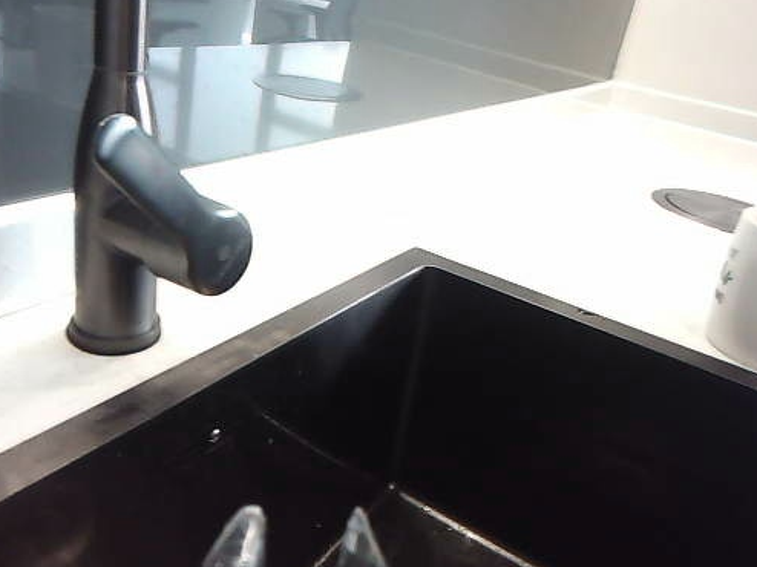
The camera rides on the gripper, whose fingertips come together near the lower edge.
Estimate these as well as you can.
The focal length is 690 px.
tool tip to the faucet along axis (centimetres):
23.3
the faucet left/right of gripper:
left
